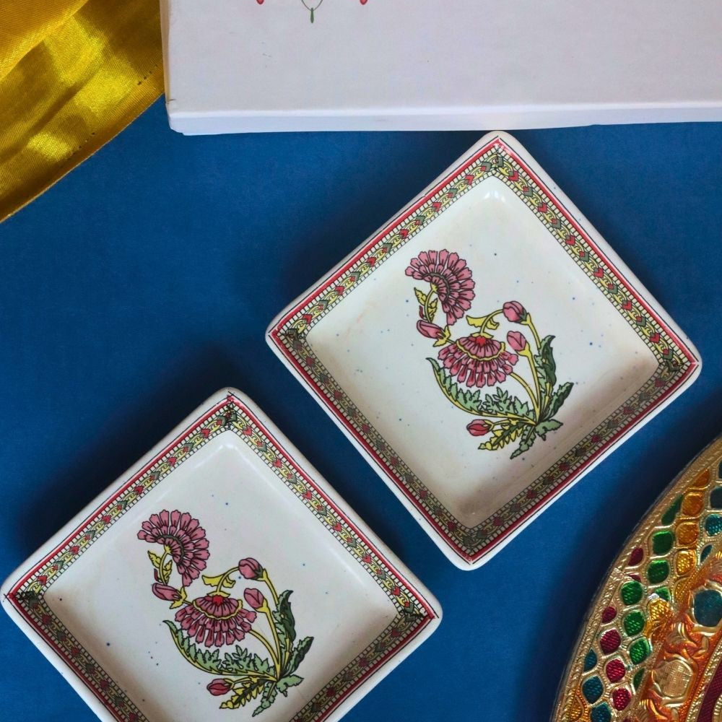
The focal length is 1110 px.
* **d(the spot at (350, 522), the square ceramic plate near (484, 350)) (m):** 0.092
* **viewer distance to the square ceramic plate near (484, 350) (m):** 0.471
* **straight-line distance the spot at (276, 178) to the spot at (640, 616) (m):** 0.241
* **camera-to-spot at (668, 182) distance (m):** 0.482
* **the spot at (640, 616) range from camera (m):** 0.465
